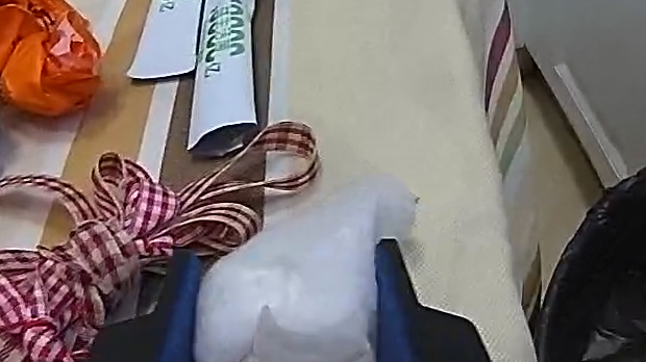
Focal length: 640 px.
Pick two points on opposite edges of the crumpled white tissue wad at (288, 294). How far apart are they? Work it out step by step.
True size ≈ 3.0 cm
Endpoints: (205, 277), (375, 313)
Size in the image = √((375 - 205)² + (313 - 277)²) = 174 px
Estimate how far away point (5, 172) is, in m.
0.185
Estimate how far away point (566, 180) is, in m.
0.871
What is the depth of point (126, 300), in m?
0.133
